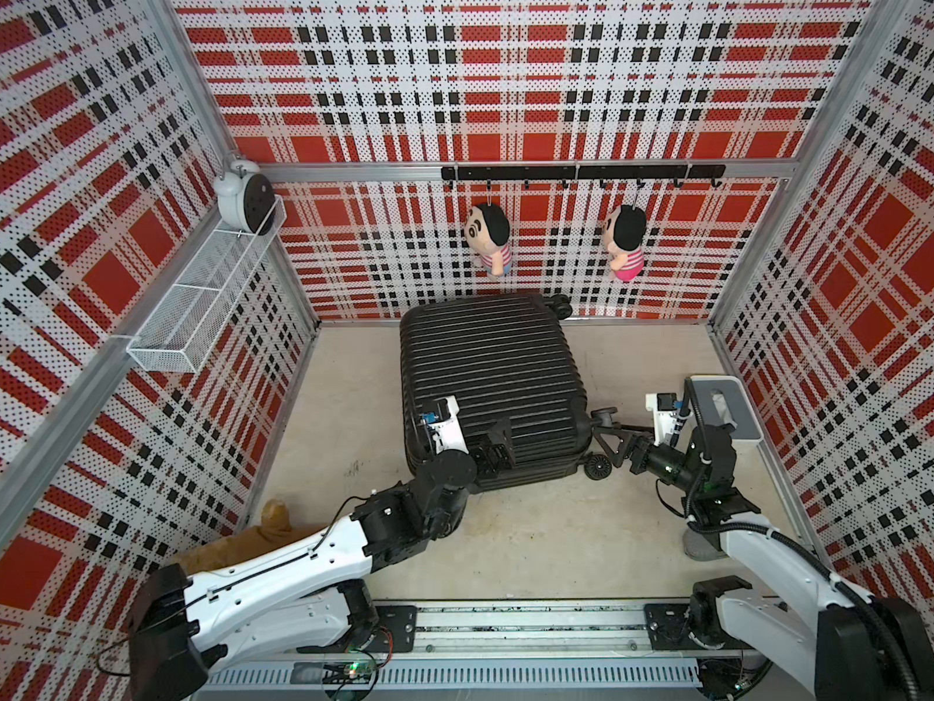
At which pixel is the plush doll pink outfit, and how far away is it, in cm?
(625, 228), 95.7 cm
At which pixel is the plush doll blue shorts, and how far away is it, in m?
(488, 227), 0.930 m
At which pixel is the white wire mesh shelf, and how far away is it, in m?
(179, 336), 0.697 m
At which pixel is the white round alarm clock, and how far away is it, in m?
(247, 200), 0.791 m
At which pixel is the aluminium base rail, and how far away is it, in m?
(393, 644), 0.730 m
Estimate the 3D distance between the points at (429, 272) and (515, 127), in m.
0.442
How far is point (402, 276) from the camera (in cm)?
117.8
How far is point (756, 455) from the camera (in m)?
0.973
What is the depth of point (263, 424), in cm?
103.5
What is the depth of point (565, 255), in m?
1.134
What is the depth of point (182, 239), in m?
0.774
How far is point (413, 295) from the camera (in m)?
1.233
